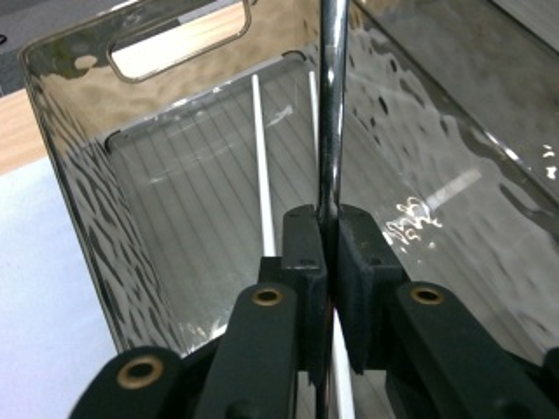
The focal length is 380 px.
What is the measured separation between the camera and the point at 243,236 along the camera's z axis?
211 mm

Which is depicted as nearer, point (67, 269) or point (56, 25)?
point (67, 269)

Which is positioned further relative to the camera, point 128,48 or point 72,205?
point 128,48

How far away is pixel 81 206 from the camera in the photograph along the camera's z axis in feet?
0.49

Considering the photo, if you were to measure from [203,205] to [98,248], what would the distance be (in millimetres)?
83

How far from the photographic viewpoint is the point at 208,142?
241 millimetres

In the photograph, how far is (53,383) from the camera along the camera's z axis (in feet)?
0.62

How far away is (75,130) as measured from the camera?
207 millimetres

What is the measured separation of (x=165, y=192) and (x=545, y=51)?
20.5 cm

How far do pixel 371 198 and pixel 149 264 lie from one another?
5.07 inches

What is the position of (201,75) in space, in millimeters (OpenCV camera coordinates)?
(-51, -88, 251)

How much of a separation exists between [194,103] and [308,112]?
0.08m

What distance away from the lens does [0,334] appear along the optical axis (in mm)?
201

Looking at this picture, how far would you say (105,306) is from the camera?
0.11 meters

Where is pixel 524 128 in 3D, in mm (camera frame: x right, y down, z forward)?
(125, -41, 187)

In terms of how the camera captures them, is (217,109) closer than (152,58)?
No

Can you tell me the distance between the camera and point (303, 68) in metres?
0.26

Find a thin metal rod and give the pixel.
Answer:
(331,105)
